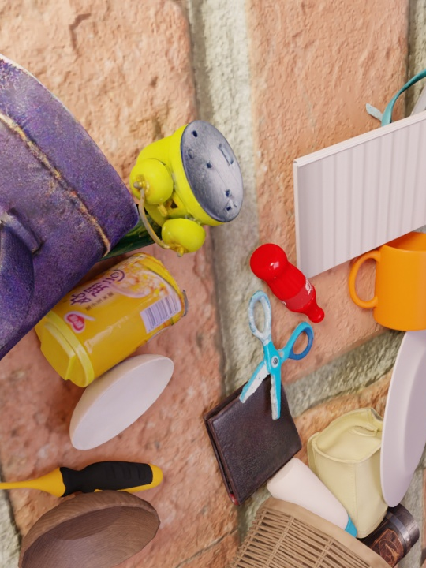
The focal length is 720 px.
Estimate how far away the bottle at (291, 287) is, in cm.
73.3
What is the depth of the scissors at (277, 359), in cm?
74.6
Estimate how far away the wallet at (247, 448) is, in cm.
75.8
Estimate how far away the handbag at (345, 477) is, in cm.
87.8
